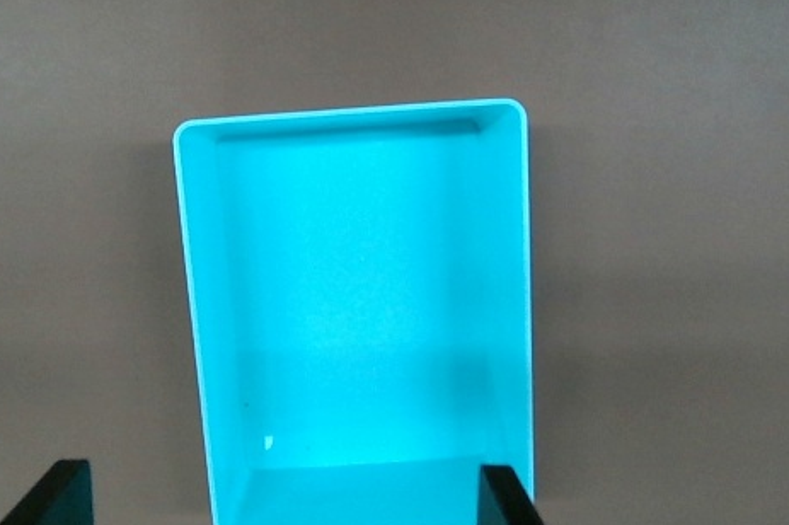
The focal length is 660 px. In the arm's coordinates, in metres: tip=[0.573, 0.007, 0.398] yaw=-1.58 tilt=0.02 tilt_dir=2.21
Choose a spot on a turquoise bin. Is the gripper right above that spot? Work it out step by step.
Turquoise bin: at (358, 236)
Spot straight below the gripper: (323, 249)
Offset right in the picture ≈ 0.030 m
Offset up in the picture ≈ 0.010 m
Picture right, in the arm's axes = (cos(yaw), sin(yaw)) = (cos(-1.58), sin(-1.58)) = (-0.009, -1.000)
Picture up, in the arm's axes = (-sin(yaw), cos(yaw)) = (1.000, -0.009)
Move = offset right · picture right + offset up · picture up = 0.030 · (-0.009, -1.000) + 0.010 · (1.000, -0.009) = (0.010, -0.030) m
New position = tip + move = (0.573, 0.007) + (0.010, -0.030) = (0.583, -0.023) m
Length of the move = √(0.010² + (-0.030)²) = 0.032 m
Lined up (within 0.02 m)? 0.032 ≥ 0.02, so no
